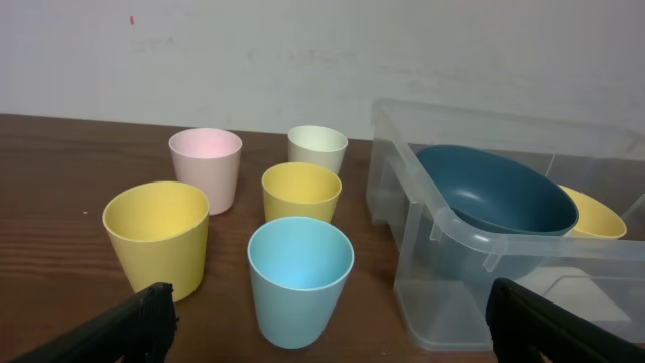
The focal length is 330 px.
The side of the image the blue cup near (300, 251) must move toward to reach the dark teal bowl near (500, 196) is the right.
As seen in the photo, from the gripper the ribbed yellow cup near (155, 216) is off to the left.
In this shot, the vertical image direction of the dark teal bowl near (500, 196) with respect to the blue cup near (300, 251) is up.
